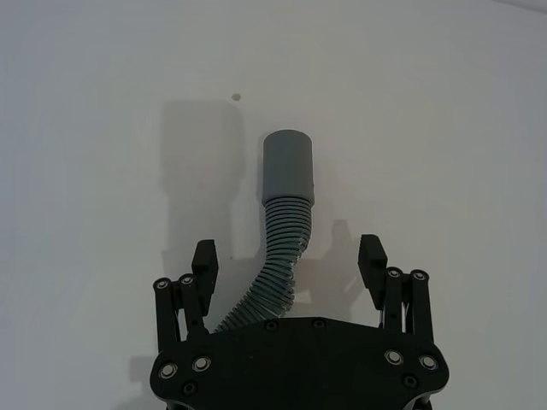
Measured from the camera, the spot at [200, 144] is 200 mm away.
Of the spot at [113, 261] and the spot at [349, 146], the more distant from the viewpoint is the spot at [349, 146].
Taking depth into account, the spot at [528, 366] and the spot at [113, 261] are 232 mm apart.
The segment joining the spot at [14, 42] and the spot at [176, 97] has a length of 108 mm.
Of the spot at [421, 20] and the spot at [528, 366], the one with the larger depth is the spot at [421, 20].
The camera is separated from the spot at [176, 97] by 207 mm.
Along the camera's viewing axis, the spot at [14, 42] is 208 mm out.
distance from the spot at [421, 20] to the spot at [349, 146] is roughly 118 mm
